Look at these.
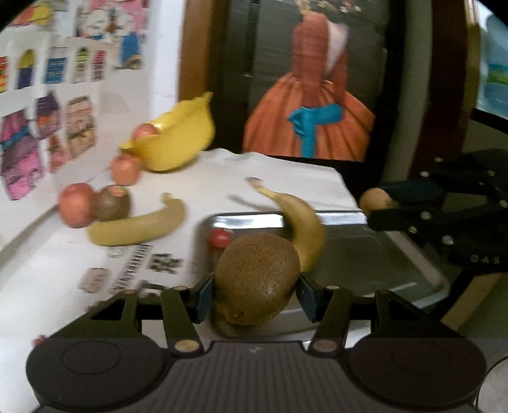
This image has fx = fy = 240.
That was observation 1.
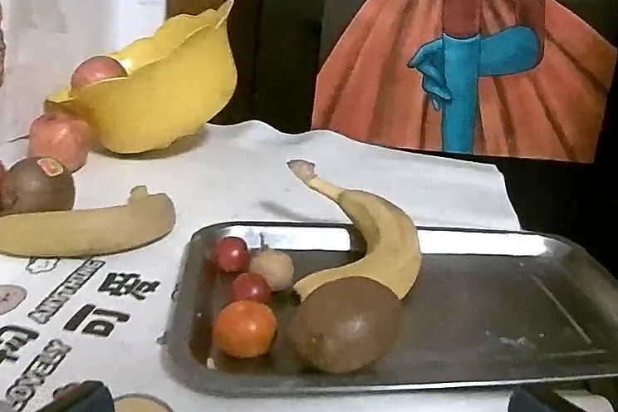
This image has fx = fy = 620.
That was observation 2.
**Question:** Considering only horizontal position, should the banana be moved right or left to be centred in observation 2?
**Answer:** Right

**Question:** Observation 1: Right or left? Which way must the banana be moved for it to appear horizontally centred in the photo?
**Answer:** Right

